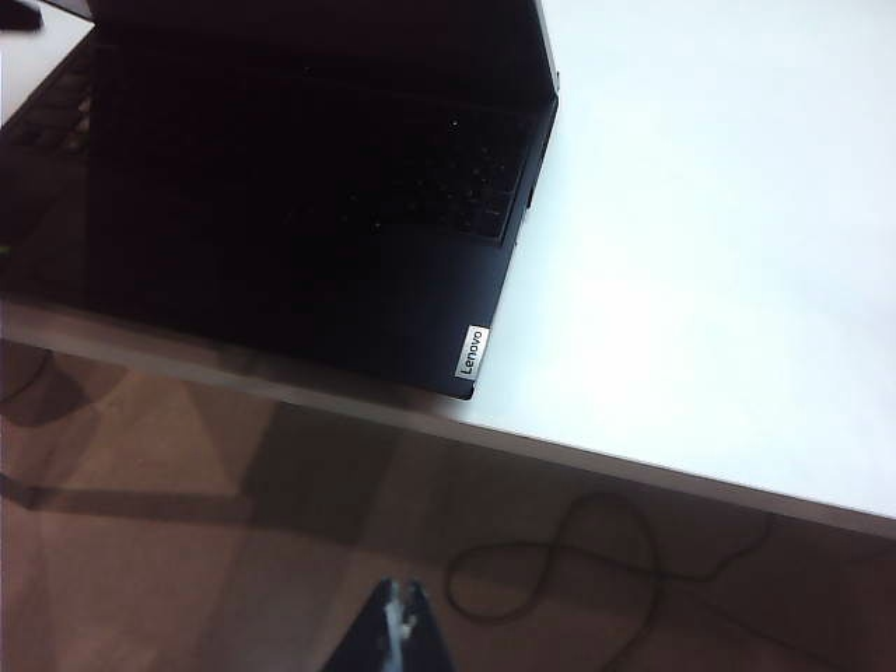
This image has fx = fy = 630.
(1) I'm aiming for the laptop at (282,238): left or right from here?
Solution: left
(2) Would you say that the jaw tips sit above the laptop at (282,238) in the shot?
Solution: no
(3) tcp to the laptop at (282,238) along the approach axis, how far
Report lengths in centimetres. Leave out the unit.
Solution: 28.1
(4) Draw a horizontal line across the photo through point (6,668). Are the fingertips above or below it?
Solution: above
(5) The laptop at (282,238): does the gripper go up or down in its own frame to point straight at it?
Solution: down
